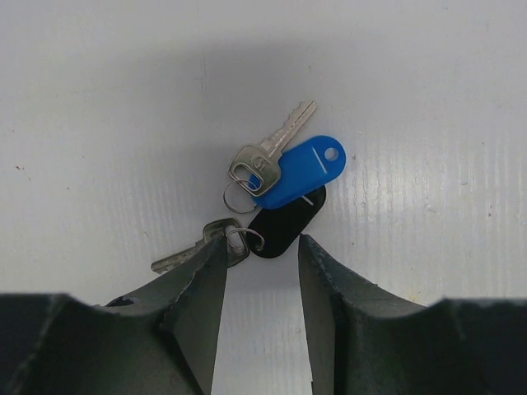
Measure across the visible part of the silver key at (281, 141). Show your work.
True size ~ 5.0 cm
Endpoints: (239, 184), (316, 108)
Apparent size = sqrt((316 - 239)**2 + (184 - 108)**2) = 108 px
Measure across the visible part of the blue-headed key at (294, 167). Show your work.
True size ~ 2.2 cm
Endpoints: (286, 151), (308, 192)
Apparent size = sqrt((308 - 286)**2 + (192 - 151)**2) = 47 px
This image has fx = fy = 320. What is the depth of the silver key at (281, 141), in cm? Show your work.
Distance from the camera = focal length * true size / apparent size = 320 * 5.0 / 108 = 14.8 cm
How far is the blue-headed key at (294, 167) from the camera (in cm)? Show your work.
Distance from the camera = focal length * true size / apparent size = 320 * 2.2 / 47 = 15.0 cm
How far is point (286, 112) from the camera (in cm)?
15.1
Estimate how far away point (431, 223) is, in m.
0.153
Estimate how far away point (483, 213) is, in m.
0.151
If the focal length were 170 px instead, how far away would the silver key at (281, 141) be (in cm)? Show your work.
Distance from the camera = focal length * true size / apparent size = 170 * 5.0 / 108 = 7.9 cm
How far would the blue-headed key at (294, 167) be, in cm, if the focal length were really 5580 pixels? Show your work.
Distance from the camera = focal length * true size / apparent size = 5580 * 2.2 / 47 = 261.2 cm
